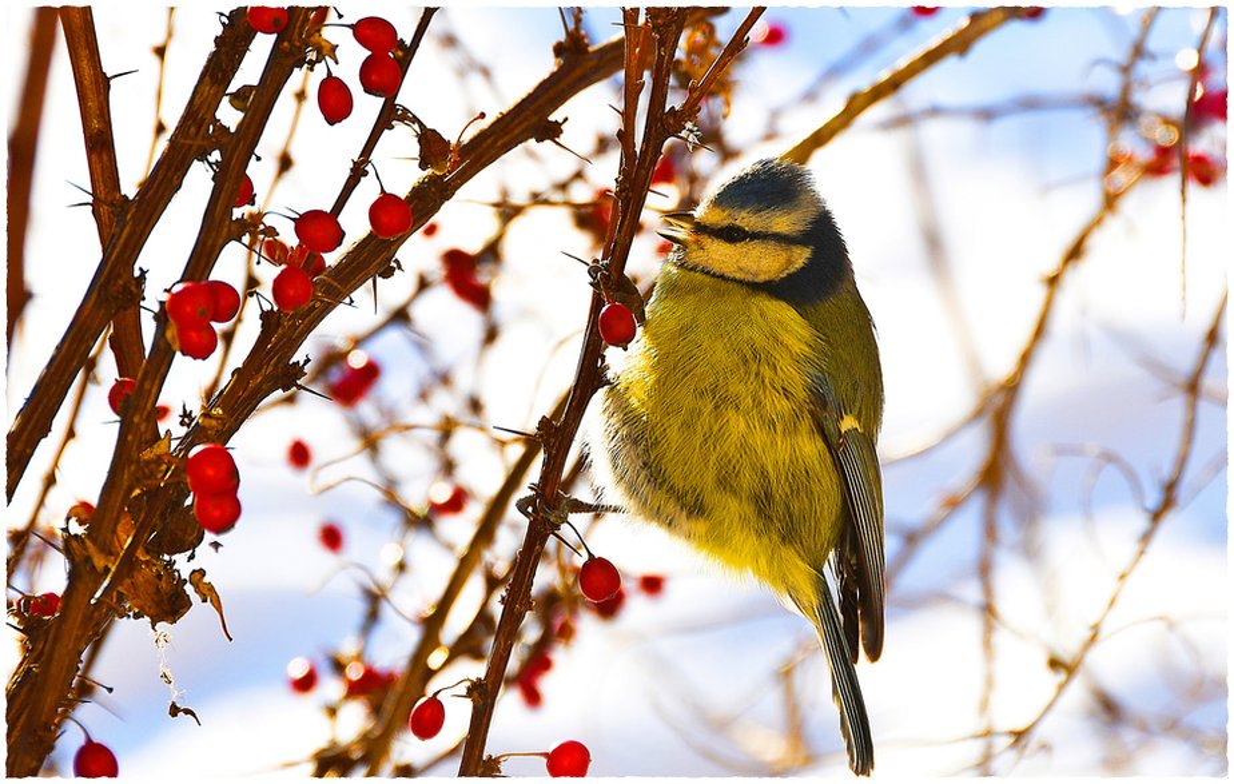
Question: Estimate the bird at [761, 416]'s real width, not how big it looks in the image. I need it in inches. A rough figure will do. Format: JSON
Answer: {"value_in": 2}

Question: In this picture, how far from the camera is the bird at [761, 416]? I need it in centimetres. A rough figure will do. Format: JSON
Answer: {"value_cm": 35}

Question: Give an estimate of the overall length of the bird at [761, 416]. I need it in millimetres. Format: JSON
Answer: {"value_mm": 117}

